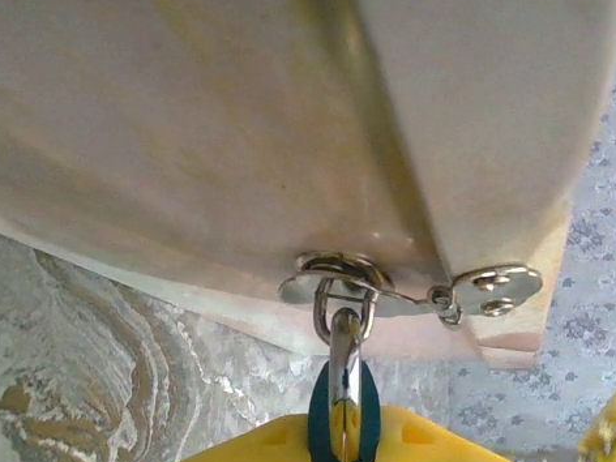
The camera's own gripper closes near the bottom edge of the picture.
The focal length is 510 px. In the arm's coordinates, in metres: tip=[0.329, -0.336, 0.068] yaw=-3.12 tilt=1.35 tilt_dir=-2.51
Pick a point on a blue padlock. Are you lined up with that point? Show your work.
Blue padlock: pixel (330, 411)
Spot straight below the gripper: (109, 424)
Error right in the picture ≈ -0.016 m (measured parallel to the ground, though from here the point appears right of the landing spot)
Error up in the picture ≈ 0.008 m
Picture right, in the arm's axes = (cos(yaw), sin(yaw)) = (cos(-3.12), sin(-3.12)) = (-1.000, -0.022)
Picture up, in the arm's axes = (-sin(yaw), cos(yaw)) = (0.022, -1.000)
Move = error right * picture right + error up * picture up = -0.016 * (-1.000, -0.022) + 0.008 * (0.022, -1.000) = (0.016, -0.008) m
Goal = tip + move = (0.329, -0.336) + (0.016, -0.008) = (0.345, -0.344) m
Length of the move = sqrt(0.016^2 + (-0.008)^2) = 0.018 m
Lined up (within 0.02 m)? 0.018 < 0.02, so yes
